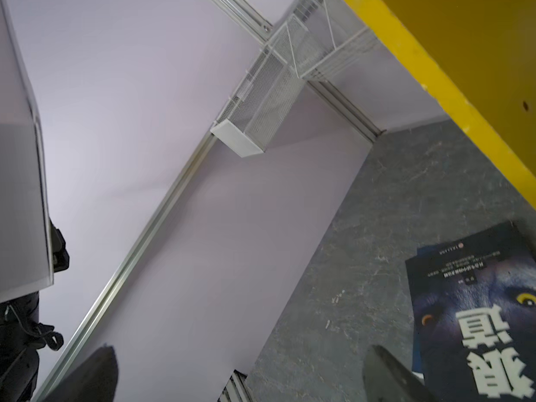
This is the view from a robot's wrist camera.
| the black wolf-eyed book at x=493, y=328 side relative to gripper (left/right) | right |
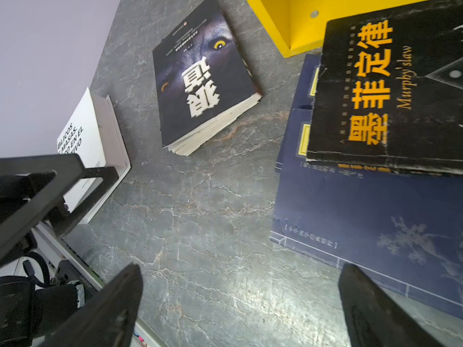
| the black orange-lettered paperback at x=443, y=96 side relative to gripper (left/right) | right |
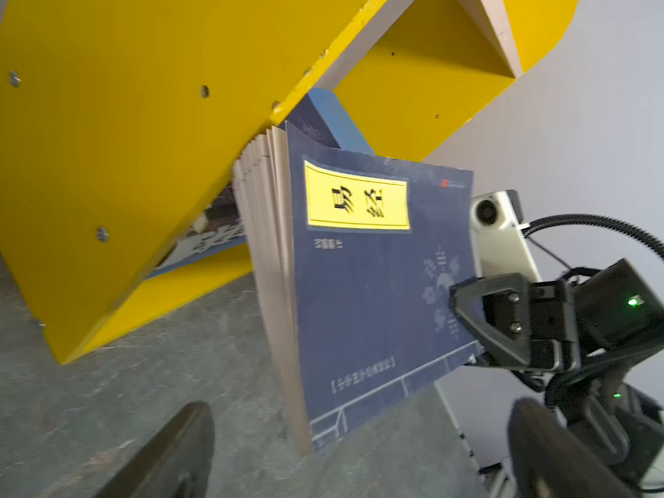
| the yellow label side relative to gripper (left/right) | right |
